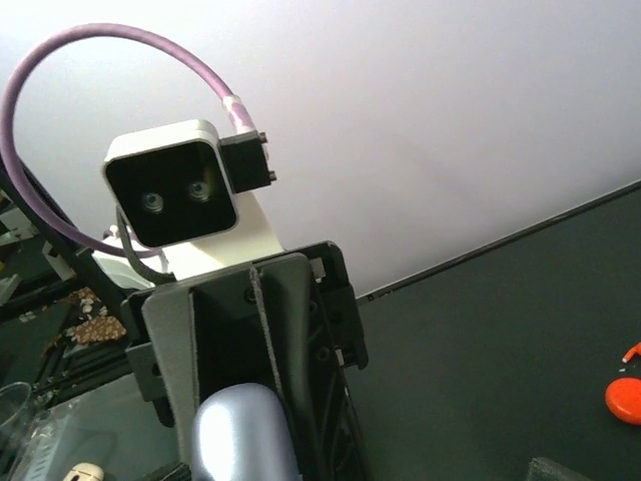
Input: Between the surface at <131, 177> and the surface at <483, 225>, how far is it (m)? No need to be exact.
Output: 0.72 meters
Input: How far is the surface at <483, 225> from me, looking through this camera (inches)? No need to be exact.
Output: 31 inches
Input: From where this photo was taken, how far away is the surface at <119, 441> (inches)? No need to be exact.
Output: 26 inches
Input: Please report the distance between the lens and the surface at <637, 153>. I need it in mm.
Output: 755 millimeters
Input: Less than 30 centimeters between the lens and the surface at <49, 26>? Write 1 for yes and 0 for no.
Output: 0
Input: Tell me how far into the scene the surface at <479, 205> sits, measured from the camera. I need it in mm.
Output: 755 millimeters
